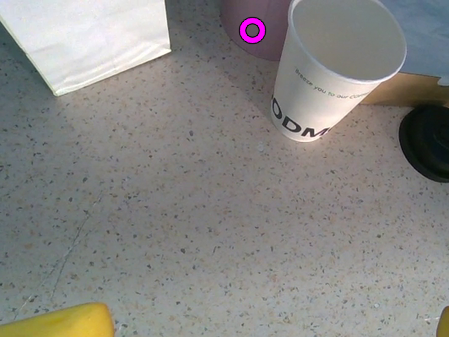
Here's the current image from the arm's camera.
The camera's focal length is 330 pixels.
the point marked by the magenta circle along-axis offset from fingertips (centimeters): 28.4
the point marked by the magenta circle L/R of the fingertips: left
